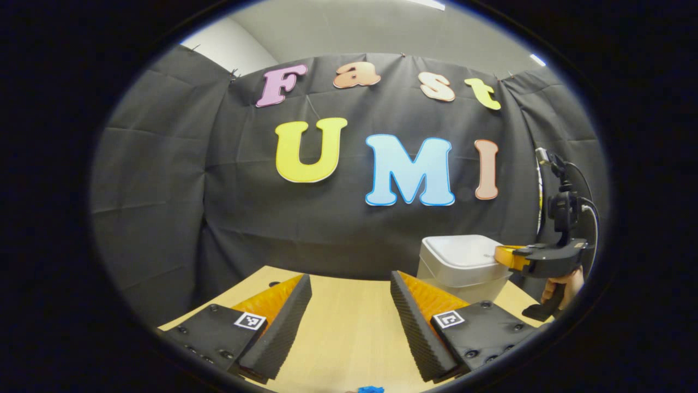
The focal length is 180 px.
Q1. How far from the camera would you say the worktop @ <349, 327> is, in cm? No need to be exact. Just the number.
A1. 42

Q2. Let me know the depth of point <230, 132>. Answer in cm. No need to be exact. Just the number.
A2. 80

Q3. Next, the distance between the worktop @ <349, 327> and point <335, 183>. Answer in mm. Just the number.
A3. 636

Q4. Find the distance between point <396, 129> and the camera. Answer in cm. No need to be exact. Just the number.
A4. 72

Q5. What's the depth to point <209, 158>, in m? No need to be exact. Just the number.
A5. 0.81

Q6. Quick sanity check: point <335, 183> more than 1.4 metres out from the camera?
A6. No.

